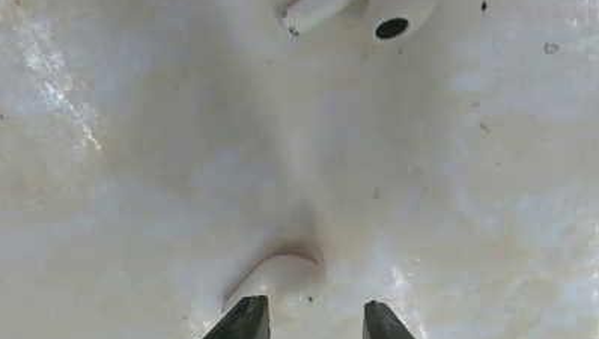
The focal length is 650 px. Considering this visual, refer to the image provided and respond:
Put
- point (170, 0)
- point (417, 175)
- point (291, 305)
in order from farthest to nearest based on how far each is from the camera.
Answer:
point (291, 305) → point (417, 175) → point (170, 0)

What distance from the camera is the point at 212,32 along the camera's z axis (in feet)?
0.479

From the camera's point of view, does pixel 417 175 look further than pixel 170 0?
Yes

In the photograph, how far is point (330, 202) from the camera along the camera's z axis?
0.551 ft

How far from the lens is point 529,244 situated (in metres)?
0.175

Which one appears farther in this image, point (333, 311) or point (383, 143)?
point (333, 311)

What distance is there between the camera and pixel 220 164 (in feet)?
0.532

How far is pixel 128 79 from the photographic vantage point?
0.151 metres

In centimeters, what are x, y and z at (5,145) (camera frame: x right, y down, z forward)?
(-7.1, -0.6, 15.9)

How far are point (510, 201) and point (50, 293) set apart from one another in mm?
129

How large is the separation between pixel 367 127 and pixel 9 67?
8.3 centimetres

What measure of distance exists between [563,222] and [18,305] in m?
0.153

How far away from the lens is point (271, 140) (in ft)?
0.521

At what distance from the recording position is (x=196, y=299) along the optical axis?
18.4cm

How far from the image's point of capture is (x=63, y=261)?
0.176 meters

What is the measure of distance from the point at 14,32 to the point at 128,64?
0.081 feet

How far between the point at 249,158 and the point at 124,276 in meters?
0.052

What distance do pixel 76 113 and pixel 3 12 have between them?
26 mm

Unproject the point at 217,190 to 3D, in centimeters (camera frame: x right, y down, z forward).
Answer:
(-2.1, 0.6, 16.6)

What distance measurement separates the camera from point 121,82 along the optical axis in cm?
15.1

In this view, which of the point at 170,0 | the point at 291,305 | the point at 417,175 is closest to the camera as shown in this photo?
the point at 170,0

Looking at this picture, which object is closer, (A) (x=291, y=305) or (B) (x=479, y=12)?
(B) (x=479, y=12)

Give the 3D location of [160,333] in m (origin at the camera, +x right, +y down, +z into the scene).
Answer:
(-0.041, 0.049, 0.190)
